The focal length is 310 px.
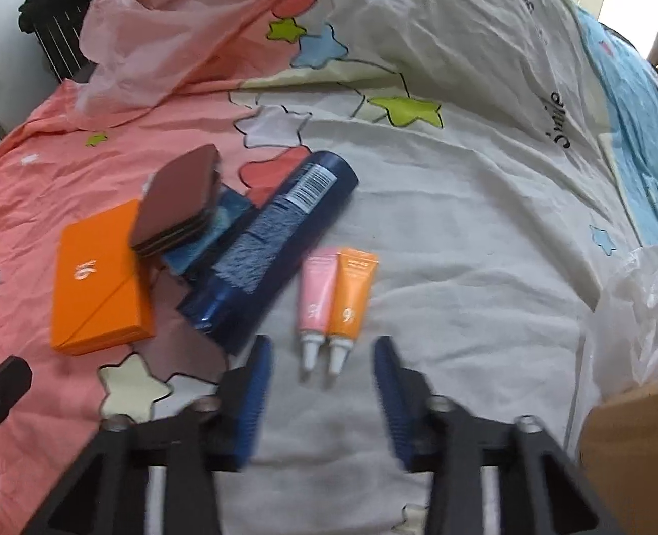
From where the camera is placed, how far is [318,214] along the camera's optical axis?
17.4 centimetres

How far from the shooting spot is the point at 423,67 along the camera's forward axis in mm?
233

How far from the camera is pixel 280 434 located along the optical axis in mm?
139

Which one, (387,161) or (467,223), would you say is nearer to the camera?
(467,223)

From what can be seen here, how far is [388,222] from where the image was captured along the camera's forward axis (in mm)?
194

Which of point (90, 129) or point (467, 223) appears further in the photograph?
point (90, 129)

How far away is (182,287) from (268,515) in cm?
14.2

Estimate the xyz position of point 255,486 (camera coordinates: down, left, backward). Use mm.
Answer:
(111, 37, -125)

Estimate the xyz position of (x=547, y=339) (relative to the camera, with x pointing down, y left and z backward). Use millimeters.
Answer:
(44, -135, -152)

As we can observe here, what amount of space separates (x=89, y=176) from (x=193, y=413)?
28.4 centimetres

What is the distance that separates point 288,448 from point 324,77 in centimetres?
29.6

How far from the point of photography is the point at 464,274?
17.5 centimetres

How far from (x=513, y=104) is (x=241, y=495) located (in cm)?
36.3

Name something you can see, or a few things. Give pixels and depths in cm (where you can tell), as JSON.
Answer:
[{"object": "maroon zip case", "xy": [177, 203], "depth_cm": 16.6}, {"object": "orange box", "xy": [99, 281], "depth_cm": 15.6}, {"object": "dark blue bottle", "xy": [266, 251], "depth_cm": 15.8}, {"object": "pink tube", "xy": [316, 302], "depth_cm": 16.6}, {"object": "bedspread", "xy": [472, 236], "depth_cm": 18.7}, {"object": "rumpled pink sheet", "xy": [180, 14]}]

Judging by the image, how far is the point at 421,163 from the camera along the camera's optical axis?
8.46 inches

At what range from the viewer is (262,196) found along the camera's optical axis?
0.208m

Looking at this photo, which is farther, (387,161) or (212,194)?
(387,161)

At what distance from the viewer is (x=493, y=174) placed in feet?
0.664
